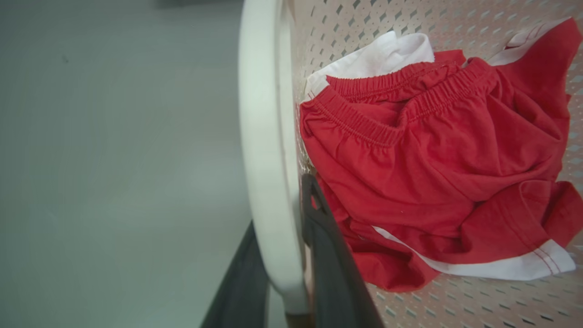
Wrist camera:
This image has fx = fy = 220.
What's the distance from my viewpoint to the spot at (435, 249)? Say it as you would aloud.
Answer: One hundred sixty-three millimetres
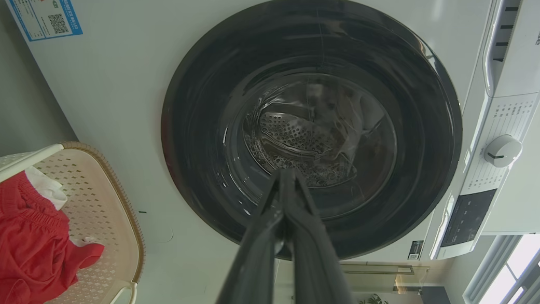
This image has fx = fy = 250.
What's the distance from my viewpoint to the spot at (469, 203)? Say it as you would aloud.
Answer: Four hundred seventy-four millimetres
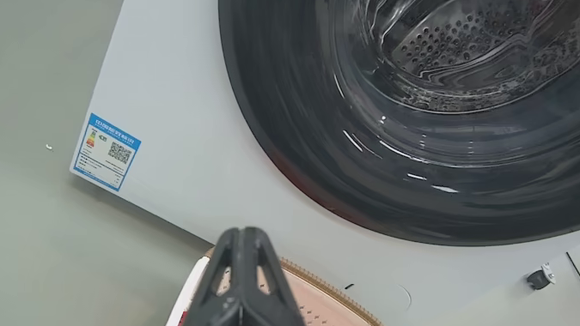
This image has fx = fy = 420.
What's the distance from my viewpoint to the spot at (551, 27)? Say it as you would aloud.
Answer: Four hundred forty-six millimetres
